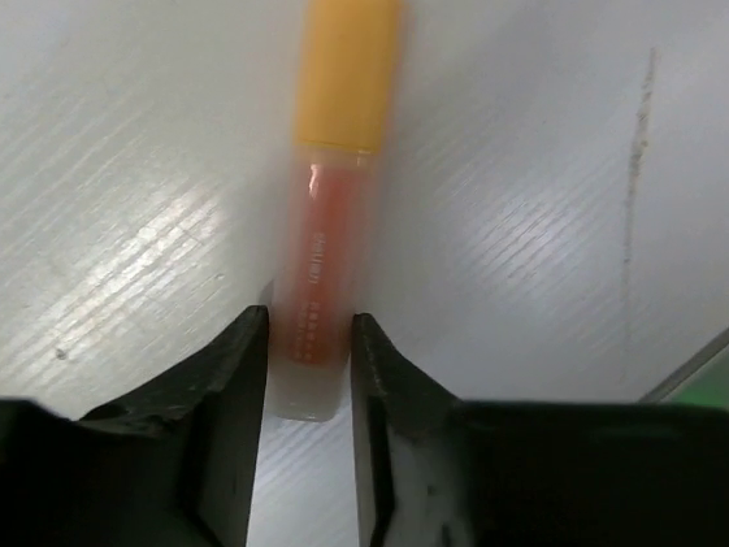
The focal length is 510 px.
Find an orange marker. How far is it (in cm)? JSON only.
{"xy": [350, 42], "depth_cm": 12.5}
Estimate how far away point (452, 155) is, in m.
0.15
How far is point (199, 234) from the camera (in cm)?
14.7
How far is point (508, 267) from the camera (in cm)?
15.5
